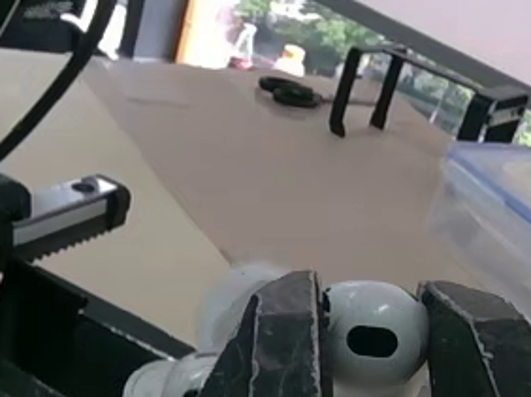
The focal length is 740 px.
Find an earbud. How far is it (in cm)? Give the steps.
Pixel: (373, 318)
Edges: (375, 281), (375, 388)
Apparent size = 388 - 281 = 107 px
Actual size ≈ 1.4 cm
Depth = focal length * actual size / apparent size = 740 * 1.4 / 107 = 9.7 cm
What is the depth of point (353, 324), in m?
0.094
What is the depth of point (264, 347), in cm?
7.6
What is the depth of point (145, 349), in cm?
13.8
